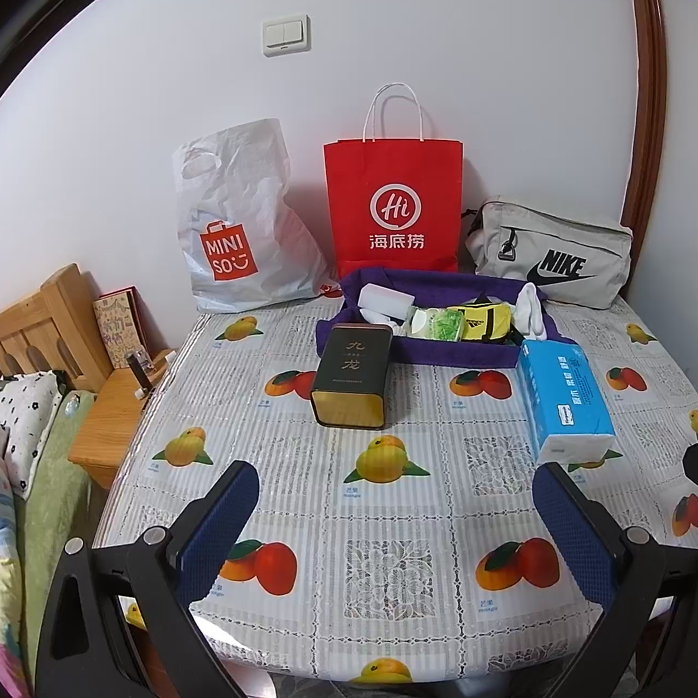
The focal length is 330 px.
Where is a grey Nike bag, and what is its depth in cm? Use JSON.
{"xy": [553, 253], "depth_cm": 54.6}
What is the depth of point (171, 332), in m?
0.761
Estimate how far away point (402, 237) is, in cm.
55.8
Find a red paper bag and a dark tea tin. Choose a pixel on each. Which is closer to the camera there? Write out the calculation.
Red paper bag: pixel (396, 210), depth ≈ 52.2 cm
Dark tea tin: pixel (353, 376), depth ≈ 35.5 cm
Compare the depths: 35.5 < 52.2
Answer: dark tea tin
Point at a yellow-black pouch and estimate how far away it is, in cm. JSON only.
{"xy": [485, 321], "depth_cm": 48.2}
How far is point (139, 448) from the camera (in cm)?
33.8
